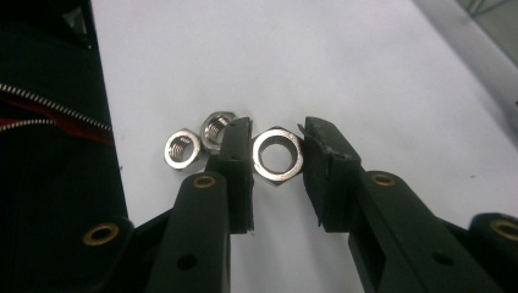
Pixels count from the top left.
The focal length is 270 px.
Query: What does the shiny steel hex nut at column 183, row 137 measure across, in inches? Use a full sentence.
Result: A gripper closing on the shiny steel hex nut at column 183, row 137 needs an opening of about 0.8in.
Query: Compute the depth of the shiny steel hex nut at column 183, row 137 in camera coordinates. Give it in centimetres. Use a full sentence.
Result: The distance between the lens and the shiny steel hex nut at column 183, row 137 is 13.8cm.
